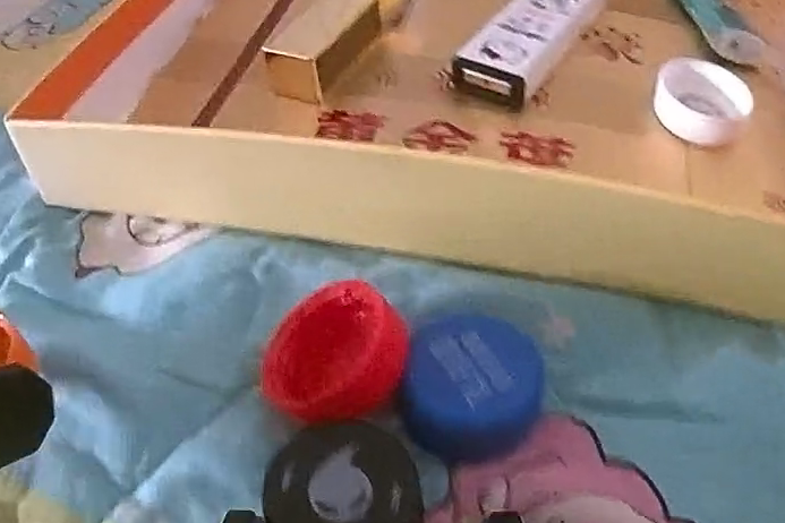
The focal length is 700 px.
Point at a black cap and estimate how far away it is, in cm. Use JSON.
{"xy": [344, 500], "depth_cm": 12.3}
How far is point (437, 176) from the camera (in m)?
0.145
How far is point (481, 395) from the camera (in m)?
0.133
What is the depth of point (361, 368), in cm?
13.3
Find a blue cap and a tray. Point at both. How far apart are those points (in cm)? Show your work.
Blue cap: at (471, 386), depth ≈ 13.4 cm
Tray: at (502, 237), depth ≈ 15.5 cm
Offset in the image plane ≈ 3.4 cm
Depth offset = 15.5 - 13.4 = 2.1 cm
Distance = √(offset in the image plane² + depth offset²) = √(3.4² + 2.1²) = 4.0 cm
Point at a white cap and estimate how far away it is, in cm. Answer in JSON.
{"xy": [704, 101], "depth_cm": 19.2}
